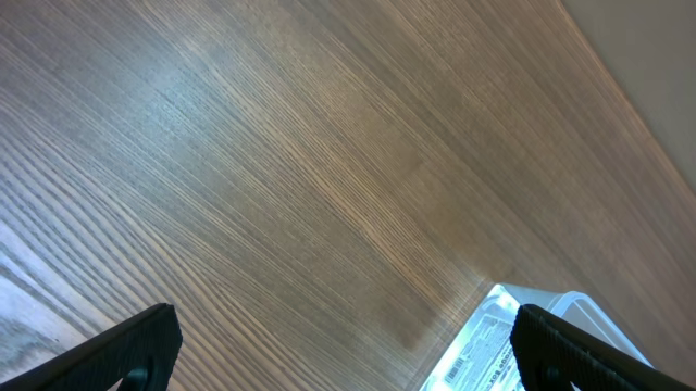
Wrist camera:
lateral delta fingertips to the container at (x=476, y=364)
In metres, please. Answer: Probably 0.116 metres to the right.
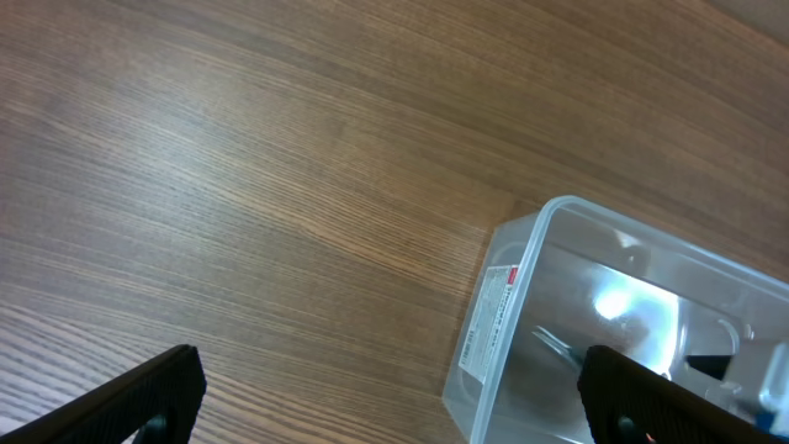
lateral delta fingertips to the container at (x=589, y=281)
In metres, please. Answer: Probably 0.179 metres to the right.
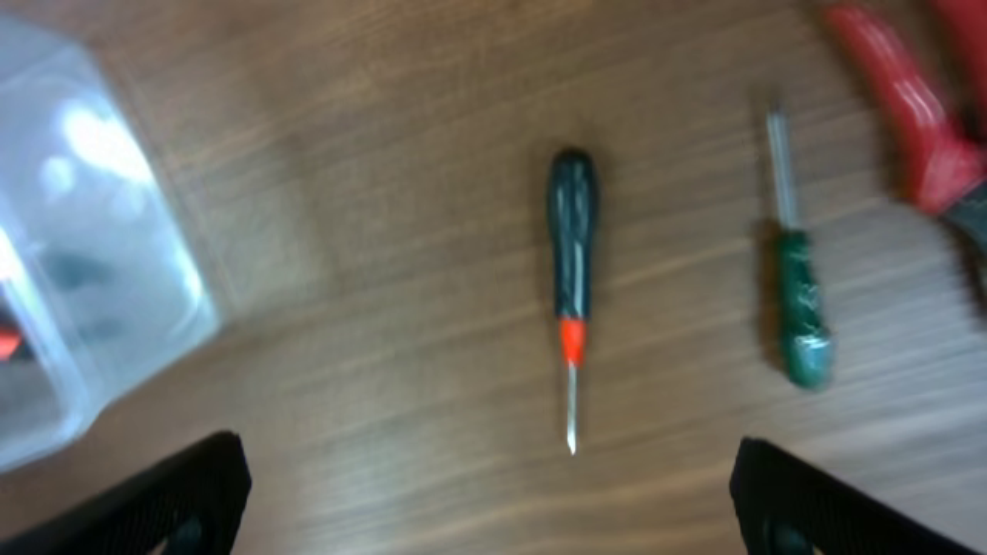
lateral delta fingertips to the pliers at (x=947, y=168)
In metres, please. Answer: Probably 0.183 metres to the right.
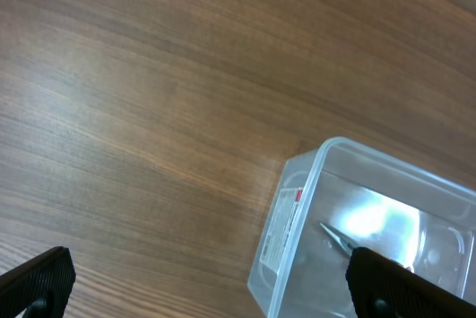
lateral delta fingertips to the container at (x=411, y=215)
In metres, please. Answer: Probably 0.260 metres to the right.
